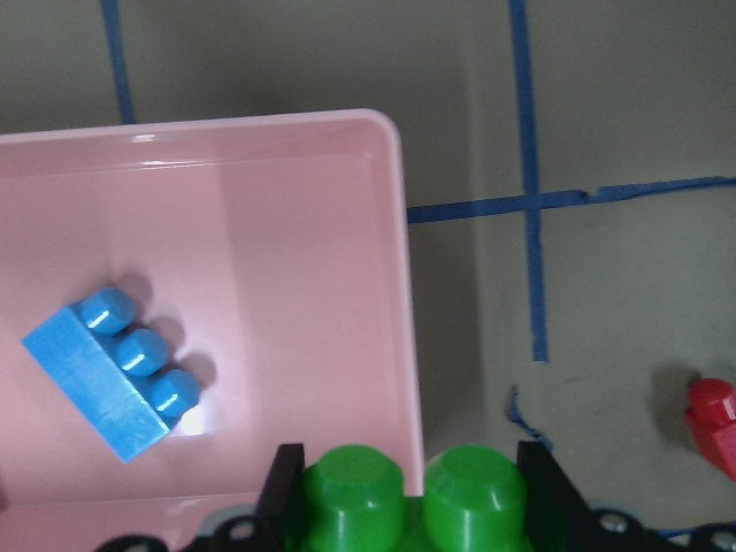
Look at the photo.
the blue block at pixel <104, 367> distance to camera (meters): 0.313
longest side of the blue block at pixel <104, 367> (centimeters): 9.4
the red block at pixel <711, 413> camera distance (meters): 0.331
